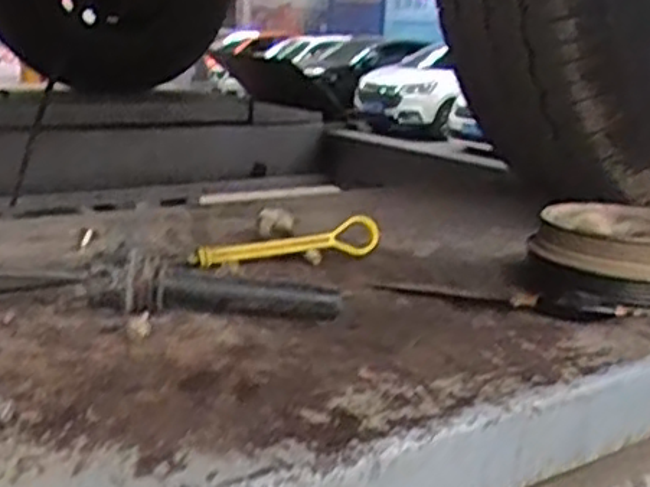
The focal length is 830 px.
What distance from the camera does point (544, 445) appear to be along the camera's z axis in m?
0.423

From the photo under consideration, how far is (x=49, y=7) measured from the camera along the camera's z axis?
2.024 meters

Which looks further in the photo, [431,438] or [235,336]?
[235,336]

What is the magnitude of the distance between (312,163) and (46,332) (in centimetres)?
198.9

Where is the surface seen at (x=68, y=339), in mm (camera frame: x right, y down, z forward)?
(-141, 53, 451)

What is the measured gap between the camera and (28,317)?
47.9cm

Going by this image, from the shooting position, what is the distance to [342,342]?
0.471m

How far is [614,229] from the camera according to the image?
0.616 m

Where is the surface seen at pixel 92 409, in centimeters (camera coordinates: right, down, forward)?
(-10.5, 7.5, 37.1)

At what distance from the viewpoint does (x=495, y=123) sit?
2.519ft

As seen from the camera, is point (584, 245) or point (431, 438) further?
point (584, 245)

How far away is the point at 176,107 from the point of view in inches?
96.60

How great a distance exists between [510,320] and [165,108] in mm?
2070

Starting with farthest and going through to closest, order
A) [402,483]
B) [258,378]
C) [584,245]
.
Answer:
[584,245]
[258,378]
[402,483]

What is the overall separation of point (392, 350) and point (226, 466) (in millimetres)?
153

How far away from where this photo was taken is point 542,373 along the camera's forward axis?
1.454 feet

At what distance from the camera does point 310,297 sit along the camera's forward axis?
0.501 metres

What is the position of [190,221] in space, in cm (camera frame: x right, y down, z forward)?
(-11.9, -2.0, 73.0)

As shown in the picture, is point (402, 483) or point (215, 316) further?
point (215, 316)

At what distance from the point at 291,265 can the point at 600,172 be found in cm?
28.2

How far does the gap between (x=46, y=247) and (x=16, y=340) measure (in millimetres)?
198

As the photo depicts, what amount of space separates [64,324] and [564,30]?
0.407 meters

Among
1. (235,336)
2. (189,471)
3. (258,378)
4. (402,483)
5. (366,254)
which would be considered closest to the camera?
(189,471)
